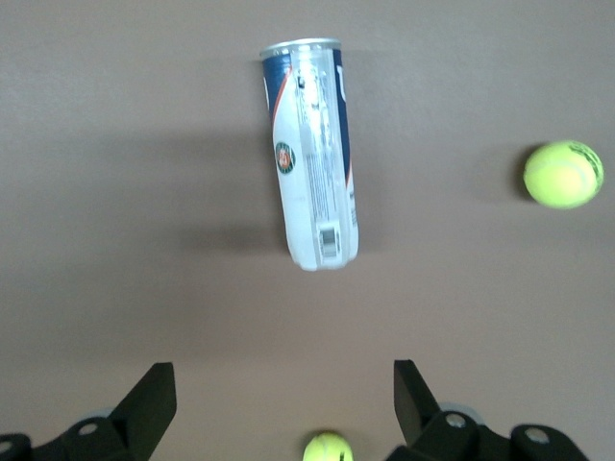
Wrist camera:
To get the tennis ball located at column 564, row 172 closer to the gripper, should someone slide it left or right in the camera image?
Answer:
left
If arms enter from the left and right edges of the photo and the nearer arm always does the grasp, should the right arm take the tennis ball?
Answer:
yes
